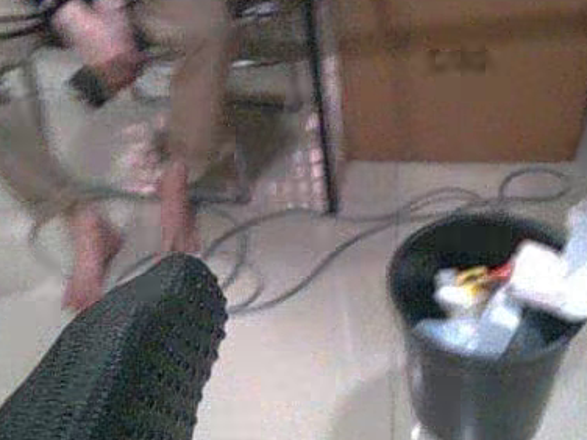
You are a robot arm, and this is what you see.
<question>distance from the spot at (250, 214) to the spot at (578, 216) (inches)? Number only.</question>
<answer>26.9</answer>
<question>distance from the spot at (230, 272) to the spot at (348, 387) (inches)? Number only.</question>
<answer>13.0</answer>
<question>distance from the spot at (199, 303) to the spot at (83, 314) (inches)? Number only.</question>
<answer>0.6</answer>
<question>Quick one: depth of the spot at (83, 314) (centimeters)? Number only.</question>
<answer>8.5</answer>
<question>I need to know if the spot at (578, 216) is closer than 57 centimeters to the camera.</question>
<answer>nope</answer>
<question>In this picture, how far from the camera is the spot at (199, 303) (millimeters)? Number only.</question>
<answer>95</answer>
